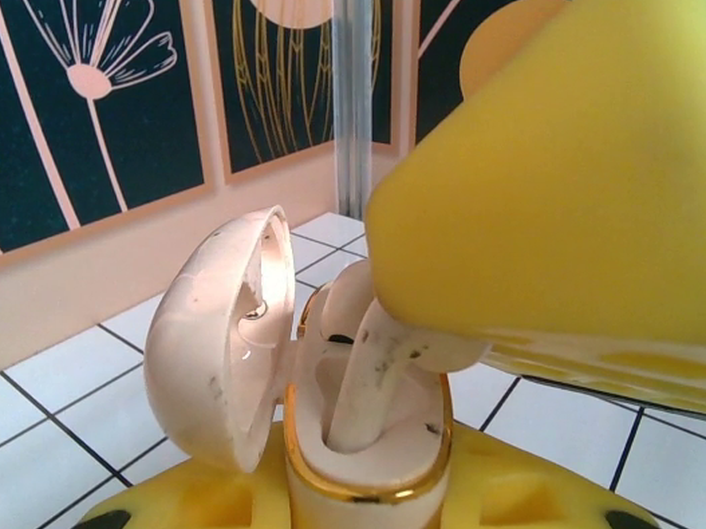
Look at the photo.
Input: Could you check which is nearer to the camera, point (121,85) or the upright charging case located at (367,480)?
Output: The upright charging case located at (367,480).
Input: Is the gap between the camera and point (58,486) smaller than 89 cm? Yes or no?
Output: Yes.
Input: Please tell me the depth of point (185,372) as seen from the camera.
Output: 6.8 cm.
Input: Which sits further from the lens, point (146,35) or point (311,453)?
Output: Point (146,35).
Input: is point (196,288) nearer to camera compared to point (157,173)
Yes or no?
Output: Yes.
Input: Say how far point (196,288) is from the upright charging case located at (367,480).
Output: 3.4 cm.
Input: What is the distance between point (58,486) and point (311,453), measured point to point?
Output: 40.1 cm.
